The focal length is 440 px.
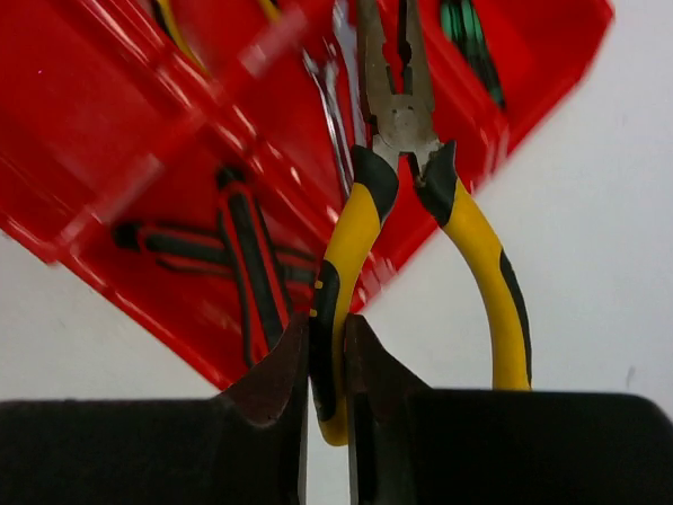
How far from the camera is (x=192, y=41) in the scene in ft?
0.974

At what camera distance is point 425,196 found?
0.135 metres

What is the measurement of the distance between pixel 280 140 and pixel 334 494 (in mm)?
311

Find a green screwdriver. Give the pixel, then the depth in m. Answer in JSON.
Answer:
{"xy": [462, 27], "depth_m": 0.333}

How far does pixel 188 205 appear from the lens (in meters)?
0.315

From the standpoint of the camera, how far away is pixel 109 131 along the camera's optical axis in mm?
294

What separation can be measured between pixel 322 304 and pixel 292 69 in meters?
0.245

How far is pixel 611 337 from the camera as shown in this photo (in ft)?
1.492

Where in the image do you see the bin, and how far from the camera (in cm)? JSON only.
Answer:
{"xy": [68, 117], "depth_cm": 28.7}

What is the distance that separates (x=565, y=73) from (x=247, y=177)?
0.254 meters

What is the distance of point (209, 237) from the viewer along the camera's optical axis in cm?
30.9

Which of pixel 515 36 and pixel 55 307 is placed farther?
pixel 515 36

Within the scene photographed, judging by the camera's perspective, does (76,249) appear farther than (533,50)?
No

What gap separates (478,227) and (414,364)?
0.283 m

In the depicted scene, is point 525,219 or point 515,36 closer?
point 515,36

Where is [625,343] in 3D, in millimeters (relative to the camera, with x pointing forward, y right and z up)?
(461, 302, -95)

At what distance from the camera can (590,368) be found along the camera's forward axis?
0.454 metres

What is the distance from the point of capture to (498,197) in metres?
0.390

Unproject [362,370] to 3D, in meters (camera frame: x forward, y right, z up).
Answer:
(0.094, 0.005, -0.025)
